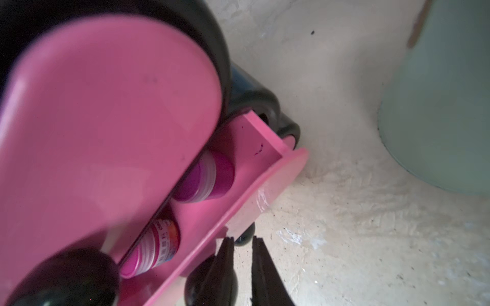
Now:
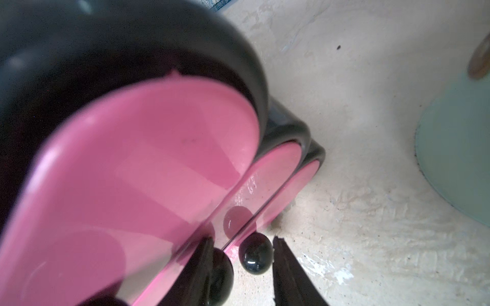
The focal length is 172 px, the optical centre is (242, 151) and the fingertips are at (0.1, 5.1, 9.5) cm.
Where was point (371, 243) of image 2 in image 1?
[342, 210]
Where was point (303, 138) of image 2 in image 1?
[272, 108]
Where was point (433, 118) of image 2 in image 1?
[392, 95]
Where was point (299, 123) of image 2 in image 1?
[267, 92]
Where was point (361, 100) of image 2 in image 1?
[332, 81]
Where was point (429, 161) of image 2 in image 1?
[388, 132]
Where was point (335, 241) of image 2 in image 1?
[310, 212]
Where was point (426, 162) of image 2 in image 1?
[387, 134]
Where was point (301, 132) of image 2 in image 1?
[268, 102]
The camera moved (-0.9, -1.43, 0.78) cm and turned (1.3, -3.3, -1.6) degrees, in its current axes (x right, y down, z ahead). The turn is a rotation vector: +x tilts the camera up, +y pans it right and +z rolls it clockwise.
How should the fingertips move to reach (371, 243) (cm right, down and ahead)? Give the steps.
Match in image 1: (342, 210)
Lens distortion: small
Without the rotation = (342, 210) rotated by (-1.3, 3.3, 1.6) degrees = (355, 220)
Disparity in y = 220 - 243 = -23 px
Pixels from centre = 220 - 151 = 69 px
Depth = (focal length * move down - pixels from centre * move ahead) / disparity = (172 * (-1.43) - 69 * 0.78) / (-23) = (-245.96 - 53.82) / (-23) = -299.78 / (-23) = 13.0 cm
Right of the camera ≈ 9.8 cm
Down from the camera ≈ 6.5 cm
Offset = (right, down, depth) - fingertips = (9.8, 6.5, 13.0) - (0.1, 5.1, 9.5) = (9.7, 1.4, 3.5) cm
Between the fingers? no
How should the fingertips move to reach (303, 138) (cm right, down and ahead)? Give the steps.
Match in image 1: (272, 108)
Lens distortion: small, but non-square pixels can throw off triangulation
Estimated depth ≈ 8.7 cm
Right of the camera = (x - centre x) * depth / focal length = (303 - 242) * 8.7 / 172 = 3.1 cm
Down from the camera = (y - centre y) * depth / focal length = (138 - 151) * 8.7 / 172 = -0.7 cm
Offset = (right, down, depth) - fingertips = (3.1, -0.7, 8.7) - (0.1, 5.1, 9.5) = (3.0, -5.8, -0.8) cm
Between the fingers? no
